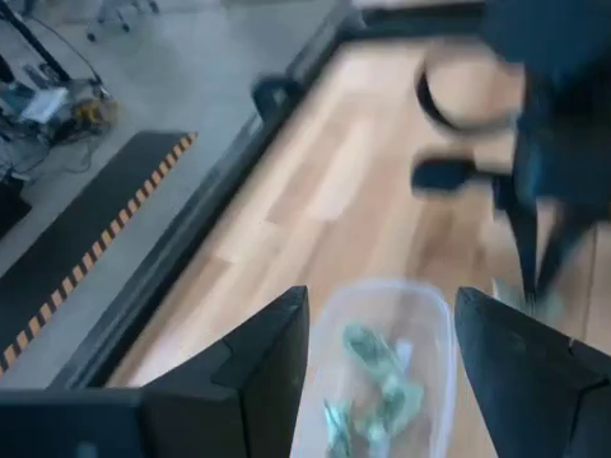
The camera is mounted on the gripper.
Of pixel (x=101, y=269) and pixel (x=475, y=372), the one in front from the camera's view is pixel (x=475, y=372).
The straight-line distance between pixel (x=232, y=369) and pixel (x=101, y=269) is 2.03m.
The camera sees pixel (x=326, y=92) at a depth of 0.55m.
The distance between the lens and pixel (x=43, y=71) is 2.95m.
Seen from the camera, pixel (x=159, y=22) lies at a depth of 3.59m.
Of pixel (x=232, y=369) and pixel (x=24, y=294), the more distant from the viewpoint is pixel (x=24, y=294).
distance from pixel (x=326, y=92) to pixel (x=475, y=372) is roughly 0.51m
